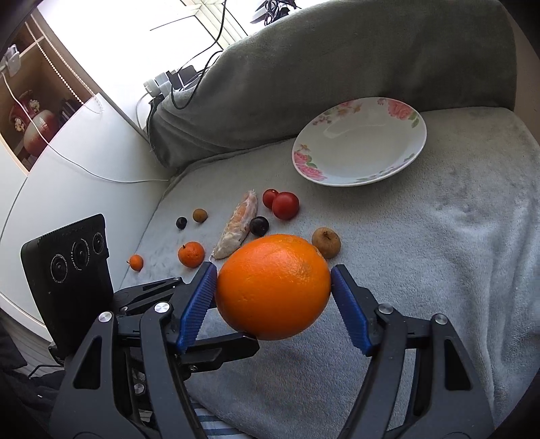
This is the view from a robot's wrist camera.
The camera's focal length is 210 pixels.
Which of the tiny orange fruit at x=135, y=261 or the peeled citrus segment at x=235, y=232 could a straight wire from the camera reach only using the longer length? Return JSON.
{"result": "the tiny orange fruit"}
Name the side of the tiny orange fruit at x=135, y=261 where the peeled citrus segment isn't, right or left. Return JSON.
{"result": "left"}
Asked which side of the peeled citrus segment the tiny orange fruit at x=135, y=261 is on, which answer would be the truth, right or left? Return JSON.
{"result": "left"}
